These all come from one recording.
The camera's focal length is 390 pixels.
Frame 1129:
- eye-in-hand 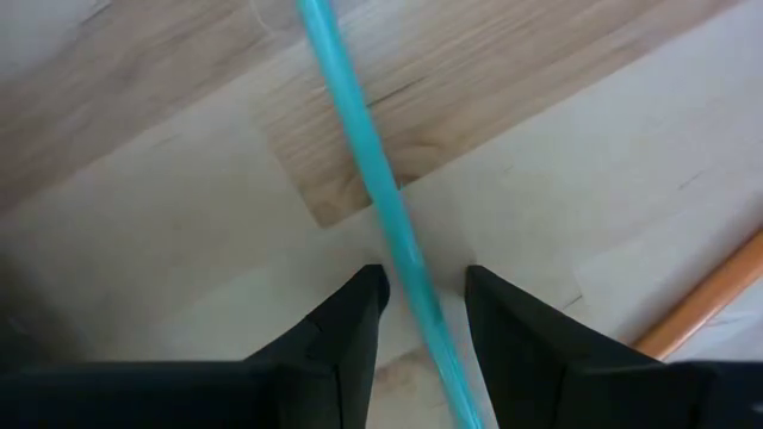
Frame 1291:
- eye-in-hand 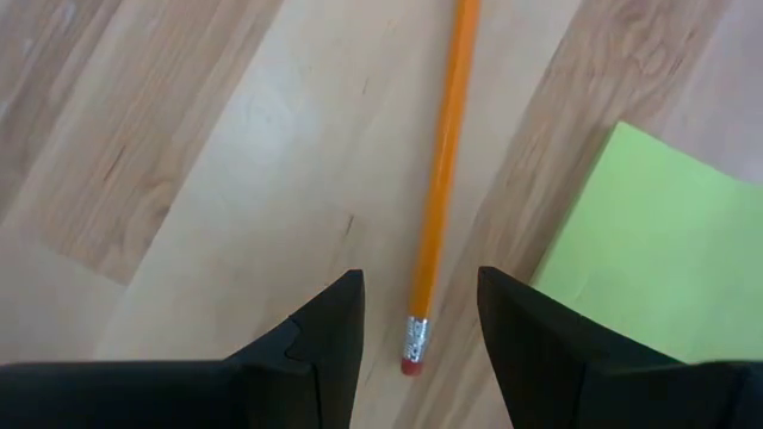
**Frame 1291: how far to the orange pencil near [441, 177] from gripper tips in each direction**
right 0.8 centimetres, up 2.4 centimetres, forward 2.7 centimetres

